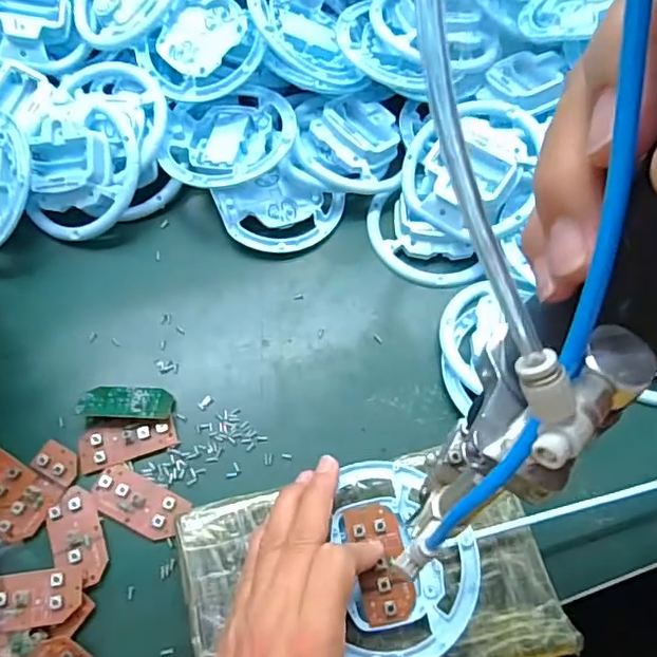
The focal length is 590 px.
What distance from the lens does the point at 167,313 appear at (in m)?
0.43

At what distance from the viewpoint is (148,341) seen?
0.42 metres

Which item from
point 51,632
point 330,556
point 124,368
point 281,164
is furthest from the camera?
point 281,164

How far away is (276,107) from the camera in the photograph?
45.4 cm

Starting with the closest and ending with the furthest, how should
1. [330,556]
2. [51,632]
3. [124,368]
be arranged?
[330,556]
[51,632]
[124,368]

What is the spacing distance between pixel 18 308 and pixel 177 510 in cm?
19.1

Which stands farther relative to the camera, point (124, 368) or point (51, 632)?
point (124, 368)

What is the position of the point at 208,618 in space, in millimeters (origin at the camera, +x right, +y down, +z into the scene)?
(-66, 160, 326)

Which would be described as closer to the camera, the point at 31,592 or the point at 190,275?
the point at 31,592

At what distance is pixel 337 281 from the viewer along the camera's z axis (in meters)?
0.44

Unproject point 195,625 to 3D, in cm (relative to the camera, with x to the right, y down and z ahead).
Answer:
(-7.3, 16.4, 32.5)

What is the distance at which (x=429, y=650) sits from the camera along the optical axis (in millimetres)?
308

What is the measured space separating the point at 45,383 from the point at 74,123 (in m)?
0.19

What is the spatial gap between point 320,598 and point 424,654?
76 mm

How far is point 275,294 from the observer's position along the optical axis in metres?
0.43

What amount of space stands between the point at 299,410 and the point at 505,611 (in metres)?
0.17

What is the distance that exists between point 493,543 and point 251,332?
20.9 cm

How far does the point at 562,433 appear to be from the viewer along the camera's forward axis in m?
0.11

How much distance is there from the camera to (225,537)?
34.5cm

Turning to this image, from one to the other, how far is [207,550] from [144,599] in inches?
2.01

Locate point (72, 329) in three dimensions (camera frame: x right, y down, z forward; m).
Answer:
(-0.182, 0.000, 0.420)

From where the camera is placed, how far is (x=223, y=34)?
1.475 ft

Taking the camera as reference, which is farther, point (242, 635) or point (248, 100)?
point (248, 100)
